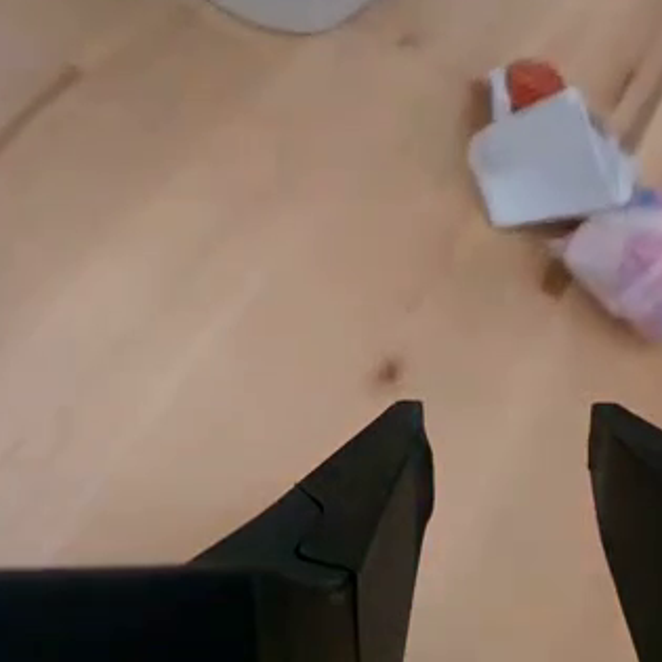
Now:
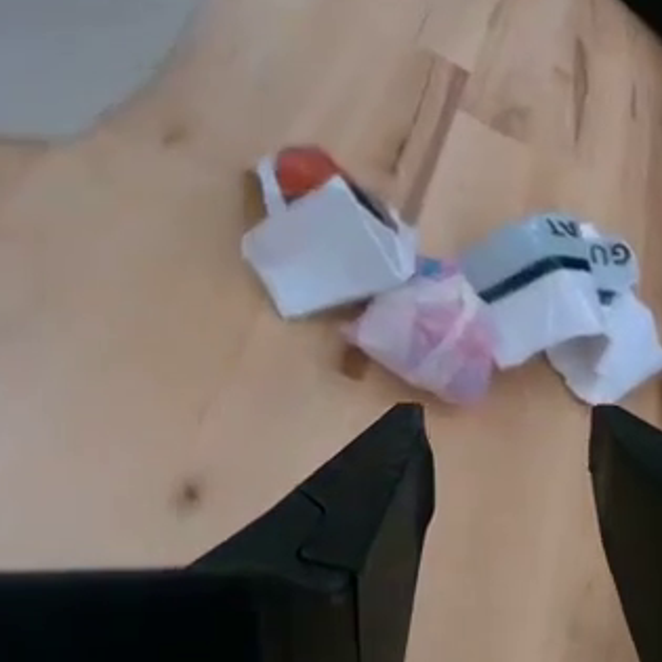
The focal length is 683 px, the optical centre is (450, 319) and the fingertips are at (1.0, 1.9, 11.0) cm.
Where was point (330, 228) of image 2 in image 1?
[553, 142]
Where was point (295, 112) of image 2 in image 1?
[528, 29]
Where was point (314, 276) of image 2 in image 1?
[529, 189]
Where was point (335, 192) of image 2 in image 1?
[563, 104]
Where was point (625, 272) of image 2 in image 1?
out of view
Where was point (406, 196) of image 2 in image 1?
[628, 125]
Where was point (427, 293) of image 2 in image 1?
[642, 220]
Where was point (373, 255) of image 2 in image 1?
[591, 174]
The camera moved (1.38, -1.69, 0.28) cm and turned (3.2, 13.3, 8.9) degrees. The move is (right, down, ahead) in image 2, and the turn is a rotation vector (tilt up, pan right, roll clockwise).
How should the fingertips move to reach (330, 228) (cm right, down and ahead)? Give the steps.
Match in image 1: (553, 142)
Lens distortion: small
Corrected for the turn = (553, 142) rotated by (-3.2, -13.3, -8.9) degrees = (369, 181)
Shift in y = 181 - 228 = -47 px
Pixels from centre = 181 - 319 = -138 px
Depth = (focal length * move down - pixels from centre * move ahead) / shift = (683 * (-1.69) - (-138) * 0.28) / (-47) = (-1154.27 - (-38.64)) / (-47) = -1115.63 / (-47) = 23.7 cm
Right of the camera = (x - centre x) * depth / focal length = (330 - 450) * 23.7 / 683 = -4.2 cm
Down from the camera = (y - centre y) * depth / focal length = (228 - 319) * 23.7 / 683 = -3.2 cm
From the fingertips = (right, down, depth) - fingertips = (-4.2, -3.2, 23.7) - (1.0, 1.9, 11.0) = (-5.2, -5.1, 12.7) cm
Would the fingertips close on that exact spot? no
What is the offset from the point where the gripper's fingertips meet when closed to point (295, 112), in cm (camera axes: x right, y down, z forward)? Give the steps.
Match in image 1: (528, 29)
Lens distortion: small
Corrected for the turn = (528, 29) rotated by (-3.2, -13.3, -8.9) degrees = (327, 75)
Shift in y = 75 - 112 = -37 px
Pixels from centre = 75 - 319 = -244 px
Depth = (focal length * move down - pixels from centre * move ahead) / shift = (683 * (-1.69) - (-244) * 0.28) / (-37) = (-1154.27 - (-68.32)) / (-37) = -1085.95 / (-37) = 29.4 cm
Right of the camera = (x - centre x) * depth / focal length = (295 - 450) * 29.4 / 683 = -6.7 cm
Down from the camera = (y - centre y) * depth / focal length = (112 - 319) * 29.4 / 683 = -8.9 cm
From the fingertips = (right, down, depth) - fingertips = (-6.7, -8.9, 29.4) - (1.0, 1.9, 11.0) = (-7.7, -10.8, 18.4) cm
Would the fingertips close on that exact spot? no
